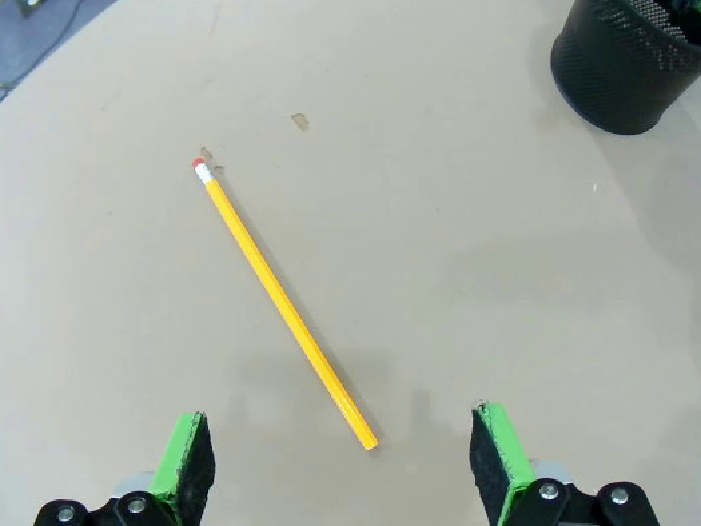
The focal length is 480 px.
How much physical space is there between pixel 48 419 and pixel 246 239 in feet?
0.584

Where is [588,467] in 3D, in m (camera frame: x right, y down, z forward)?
(0.129, 0.107, 0.222)

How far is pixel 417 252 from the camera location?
0.249 meters

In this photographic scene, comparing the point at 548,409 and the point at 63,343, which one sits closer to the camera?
the point at 548,409

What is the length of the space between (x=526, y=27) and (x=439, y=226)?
0.143m

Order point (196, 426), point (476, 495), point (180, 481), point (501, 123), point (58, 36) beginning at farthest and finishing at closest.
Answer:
point (58, 36) → point (501, 123) → point (476, 495) → point (196, 426) → point (180, 481)

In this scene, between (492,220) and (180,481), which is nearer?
(180,481)

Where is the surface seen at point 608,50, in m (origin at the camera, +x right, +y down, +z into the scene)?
(0.121, -0.101, 0.190)

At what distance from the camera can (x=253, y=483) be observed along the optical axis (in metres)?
0.239

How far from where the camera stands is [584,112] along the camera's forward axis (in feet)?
0.816

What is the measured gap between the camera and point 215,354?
0.827ft

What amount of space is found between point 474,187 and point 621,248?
8.9 cm

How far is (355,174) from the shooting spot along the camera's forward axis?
0.851 feet

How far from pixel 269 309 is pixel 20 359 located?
7.12 inches

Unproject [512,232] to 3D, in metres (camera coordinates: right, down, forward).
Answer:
(0.085, -0.016, 0.246)

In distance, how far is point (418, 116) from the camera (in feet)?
0.857

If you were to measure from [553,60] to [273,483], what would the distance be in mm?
289

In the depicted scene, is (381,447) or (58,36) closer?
(381,447)

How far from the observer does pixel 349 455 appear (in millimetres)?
237

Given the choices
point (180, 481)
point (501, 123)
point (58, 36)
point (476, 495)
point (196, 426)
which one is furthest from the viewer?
point (58, 36)

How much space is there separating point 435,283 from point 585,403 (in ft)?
0.340

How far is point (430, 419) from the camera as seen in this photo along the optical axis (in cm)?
23.5

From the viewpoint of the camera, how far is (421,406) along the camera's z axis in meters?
0.237
